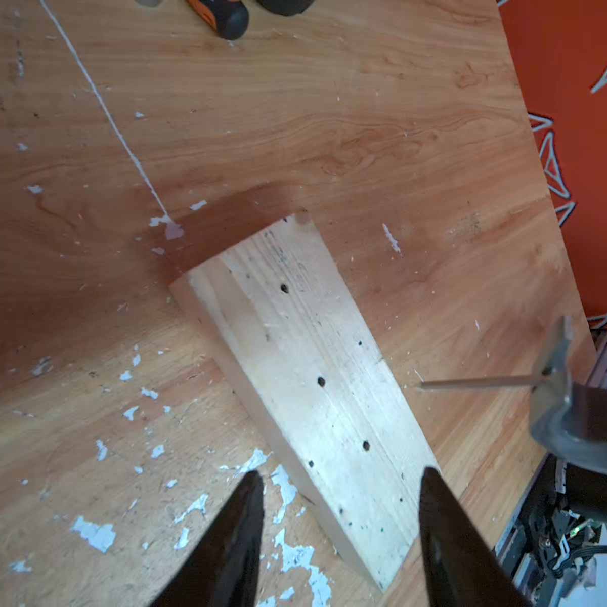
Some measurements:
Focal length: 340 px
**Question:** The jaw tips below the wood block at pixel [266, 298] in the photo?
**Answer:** Yes.

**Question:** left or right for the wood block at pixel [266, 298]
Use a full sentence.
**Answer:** To center on the wood block at pixel [266, 298], the arm must translate left.

